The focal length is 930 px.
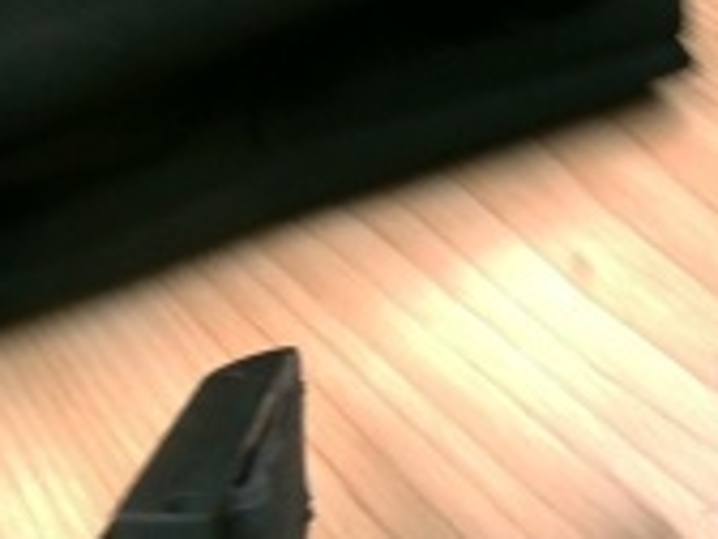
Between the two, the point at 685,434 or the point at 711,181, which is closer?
the point at 685,434

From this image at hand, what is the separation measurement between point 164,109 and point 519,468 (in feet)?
0.236

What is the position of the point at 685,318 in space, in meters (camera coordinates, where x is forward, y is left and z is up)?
(0.131, -0.047, -0.007)

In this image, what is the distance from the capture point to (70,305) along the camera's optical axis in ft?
0.468

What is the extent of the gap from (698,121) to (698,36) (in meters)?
0.019

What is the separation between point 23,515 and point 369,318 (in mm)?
54

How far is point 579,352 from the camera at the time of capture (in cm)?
13.0

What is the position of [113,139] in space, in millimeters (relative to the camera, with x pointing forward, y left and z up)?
(139, 35, 18)

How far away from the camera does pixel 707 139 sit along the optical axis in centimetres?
14.8

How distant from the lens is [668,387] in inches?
4.93

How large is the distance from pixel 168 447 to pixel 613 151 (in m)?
0.097

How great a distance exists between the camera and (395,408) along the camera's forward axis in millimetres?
128

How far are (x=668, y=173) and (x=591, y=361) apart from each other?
36 mm

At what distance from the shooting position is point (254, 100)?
143 millimetres

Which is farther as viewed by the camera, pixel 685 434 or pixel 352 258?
pixel 352 258

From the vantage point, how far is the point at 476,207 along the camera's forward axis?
145 millimetres

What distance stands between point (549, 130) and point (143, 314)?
0.070 meters

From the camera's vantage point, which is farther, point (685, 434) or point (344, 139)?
point (344, 139)

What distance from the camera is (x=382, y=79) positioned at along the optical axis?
0.473ft

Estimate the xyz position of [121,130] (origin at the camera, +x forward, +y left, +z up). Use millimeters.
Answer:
(138, 33, 19)

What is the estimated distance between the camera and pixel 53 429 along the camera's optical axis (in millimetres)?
132
